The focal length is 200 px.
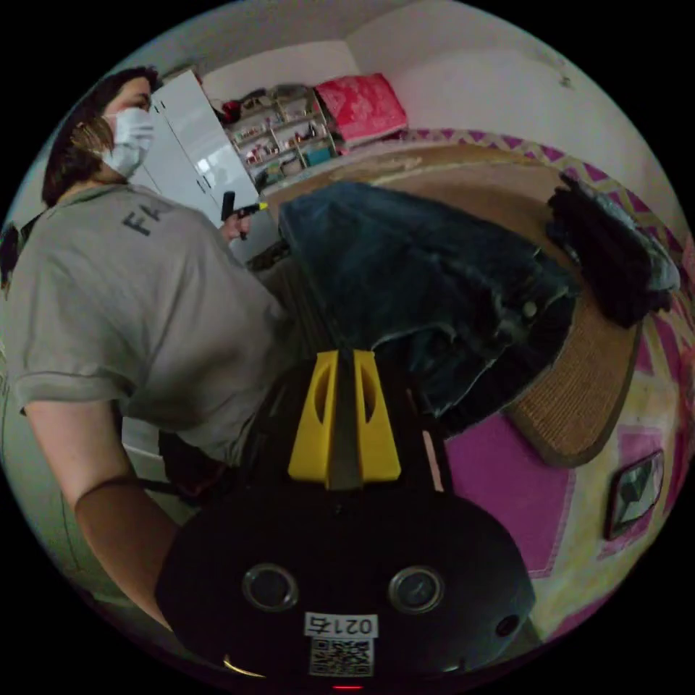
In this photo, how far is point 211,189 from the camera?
155.1cm

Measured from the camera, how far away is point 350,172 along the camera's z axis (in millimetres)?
895

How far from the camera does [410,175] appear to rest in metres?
0.733
